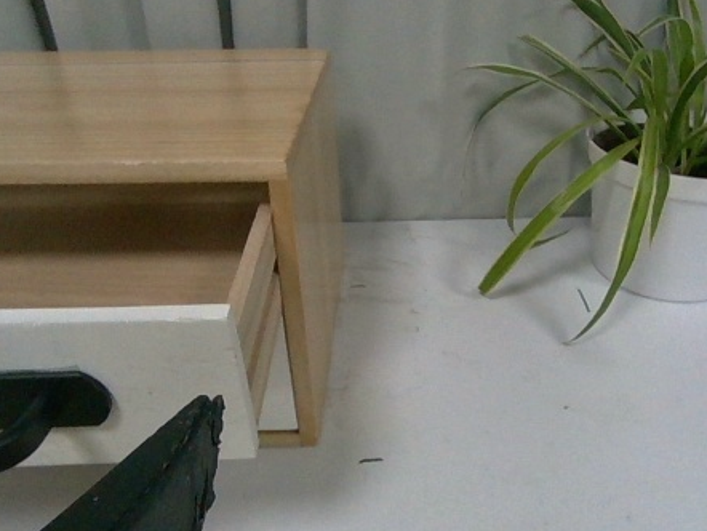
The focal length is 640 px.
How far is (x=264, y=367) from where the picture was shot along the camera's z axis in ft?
1.025

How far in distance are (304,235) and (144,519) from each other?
30.5 cm

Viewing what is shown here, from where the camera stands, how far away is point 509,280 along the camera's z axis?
1.973 feet

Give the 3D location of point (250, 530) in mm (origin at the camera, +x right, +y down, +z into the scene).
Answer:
(-61, 158, 386)

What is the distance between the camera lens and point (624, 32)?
1.866 ft

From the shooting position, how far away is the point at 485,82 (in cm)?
60.7

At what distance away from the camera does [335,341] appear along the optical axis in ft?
1.766

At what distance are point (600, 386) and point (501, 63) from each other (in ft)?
1.032

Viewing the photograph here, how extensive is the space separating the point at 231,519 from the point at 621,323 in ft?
1.153

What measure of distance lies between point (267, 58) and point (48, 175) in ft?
0.777

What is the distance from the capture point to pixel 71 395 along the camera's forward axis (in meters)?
0.255

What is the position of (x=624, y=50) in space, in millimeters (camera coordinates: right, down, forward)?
(254, -202, 574)

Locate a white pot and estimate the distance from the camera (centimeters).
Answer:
(688, 227), 50.1 centimeters

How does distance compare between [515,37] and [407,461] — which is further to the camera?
[515,37]

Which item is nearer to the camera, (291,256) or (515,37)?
(291,256)

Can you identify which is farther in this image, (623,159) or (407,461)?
(623,159)

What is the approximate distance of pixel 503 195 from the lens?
683 mm

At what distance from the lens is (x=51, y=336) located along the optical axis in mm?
244
